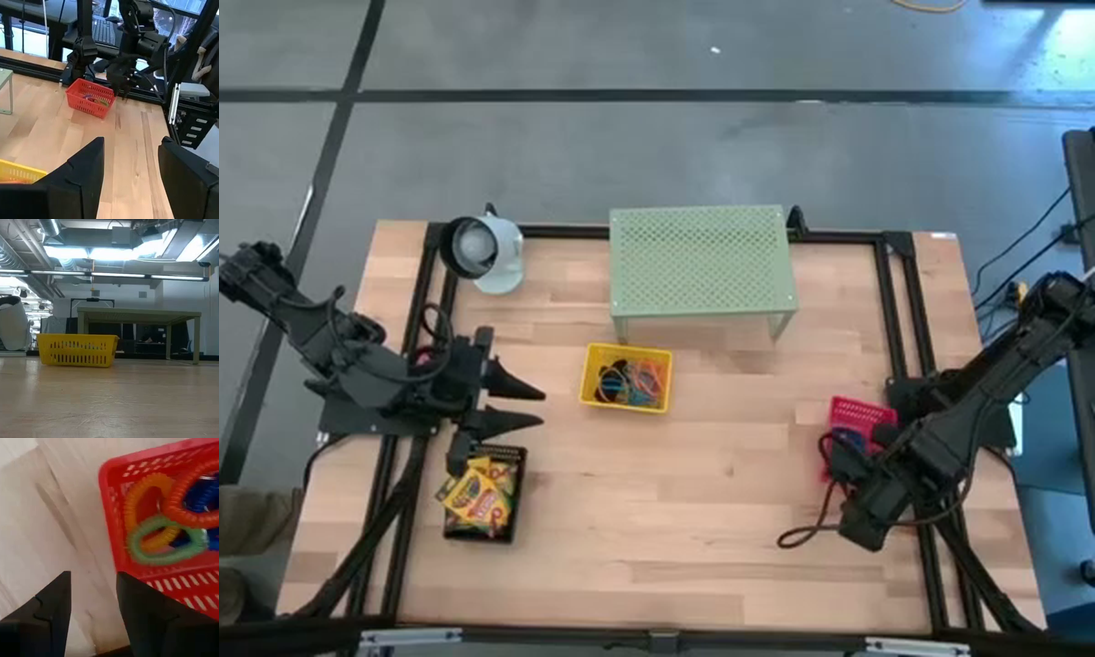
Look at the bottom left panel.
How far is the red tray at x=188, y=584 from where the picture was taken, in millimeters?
Around 174 millimeters.
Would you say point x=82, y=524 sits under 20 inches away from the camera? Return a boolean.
true
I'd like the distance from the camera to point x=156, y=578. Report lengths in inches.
6.9 inches or so.
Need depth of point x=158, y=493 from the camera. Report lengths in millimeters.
It's 155 millimeters away.
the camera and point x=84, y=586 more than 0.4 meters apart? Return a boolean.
false
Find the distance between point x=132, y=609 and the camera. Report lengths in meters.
Looks like 0.087 meters.
